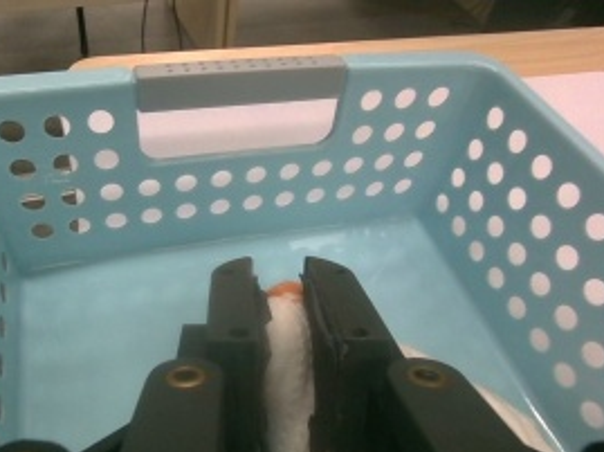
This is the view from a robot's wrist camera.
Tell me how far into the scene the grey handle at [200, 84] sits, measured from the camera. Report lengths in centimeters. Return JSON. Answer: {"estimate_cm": 17}
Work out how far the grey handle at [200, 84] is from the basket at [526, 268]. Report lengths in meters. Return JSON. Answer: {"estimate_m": 0.14}
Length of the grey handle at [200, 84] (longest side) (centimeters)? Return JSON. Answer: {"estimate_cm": 8}
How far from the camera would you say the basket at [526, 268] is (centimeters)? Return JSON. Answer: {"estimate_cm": 19}
